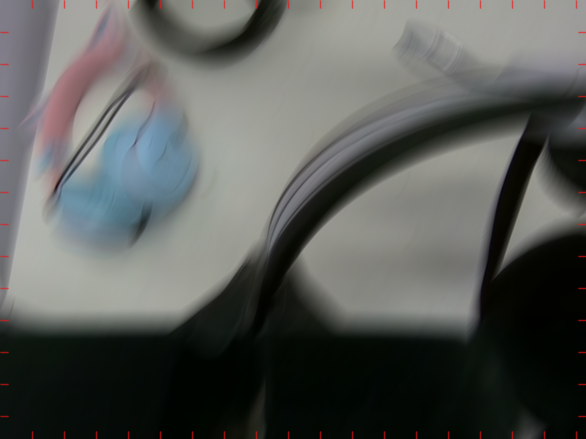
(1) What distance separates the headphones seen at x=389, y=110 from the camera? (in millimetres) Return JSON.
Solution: {"estimate_mm": 108}
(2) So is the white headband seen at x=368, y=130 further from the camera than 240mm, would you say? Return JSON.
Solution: {"estimate": false}
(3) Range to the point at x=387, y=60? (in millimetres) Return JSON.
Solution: {"estimate_mm": 326}
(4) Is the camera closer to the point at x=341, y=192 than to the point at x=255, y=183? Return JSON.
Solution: {"estimate": true}
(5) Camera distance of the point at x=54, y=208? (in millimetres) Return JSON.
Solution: {"estimate_mm": 368}
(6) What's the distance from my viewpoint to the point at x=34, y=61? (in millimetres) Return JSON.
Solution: {"estimate_mm": 443}
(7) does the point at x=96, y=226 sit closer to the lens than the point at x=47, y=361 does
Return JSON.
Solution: {"estimate": false}
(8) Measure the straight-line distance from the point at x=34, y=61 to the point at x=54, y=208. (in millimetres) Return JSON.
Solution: {"estimate_mm": 212}
